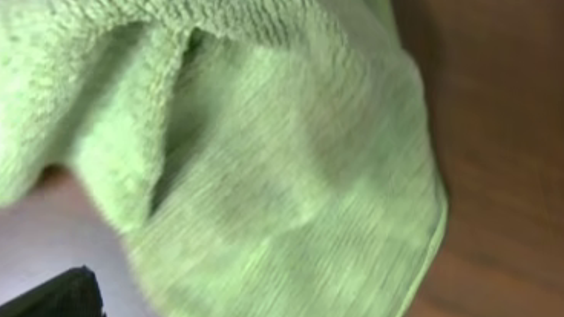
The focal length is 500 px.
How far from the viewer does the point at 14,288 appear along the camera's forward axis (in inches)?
9.38

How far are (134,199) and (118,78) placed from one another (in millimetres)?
53

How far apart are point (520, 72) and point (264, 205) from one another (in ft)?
0.46

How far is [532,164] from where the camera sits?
0.23 meters

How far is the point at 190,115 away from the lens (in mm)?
223

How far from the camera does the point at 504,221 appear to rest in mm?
229

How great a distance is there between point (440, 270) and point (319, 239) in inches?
2.34

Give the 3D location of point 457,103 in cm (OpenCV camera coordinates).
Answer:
(8.5, -2.7, 23.3)

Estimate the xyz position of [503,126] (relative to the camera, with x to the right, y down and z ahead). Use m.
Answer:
(0.108, -0.016, 0.231)

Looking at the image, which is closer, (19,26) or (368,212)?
(19,26)

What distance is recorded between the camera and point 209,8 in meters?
0.18

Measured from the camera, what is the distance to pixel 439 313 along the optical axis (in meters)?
0.23

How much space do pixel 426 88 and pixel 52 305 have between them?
189mm

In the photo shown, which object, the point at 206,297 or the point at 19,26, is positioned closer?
the point at 19,26

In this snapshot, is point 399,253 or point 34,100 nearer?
point 34,100

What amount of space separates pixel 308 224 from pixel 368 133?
0.157 feet

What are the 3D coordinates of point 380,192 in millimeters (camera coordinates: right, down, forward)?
(45, 15, 223)

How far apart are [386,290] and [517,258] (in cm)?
6.5

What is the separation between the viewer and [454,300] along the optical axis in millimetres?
229

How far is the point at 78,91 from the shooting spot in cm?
20.1

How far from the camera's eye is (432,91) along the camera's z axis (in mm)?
233
